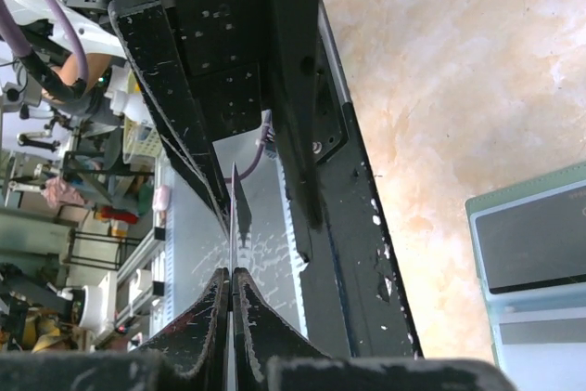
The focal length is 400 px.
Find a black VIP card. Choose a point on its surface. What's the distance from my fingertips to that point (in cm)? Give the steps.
Where the fingertips would meet: pixel (232, 275), depth ≈ 14.9 cm
Black VIP card: pixel (555, 241), depth ≈ 23.5 cm
Forward = object depth - fingertip depth = 23.5 - 14.9 = 8.6 cm
Right of the fingertips ≈ 18.9 cm
Down from the fingertips ≈ -0.8 cm
Straight-line distance = sqrt(forward^2 + right^2 + down^2) = sqrt(8.6^2 + 18.9^2 + (-0.8)^2) = 20.8 cm
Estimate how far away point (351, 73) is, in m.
0.441
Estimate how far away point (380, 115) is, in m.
0.390
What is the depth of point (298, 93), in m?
0.180
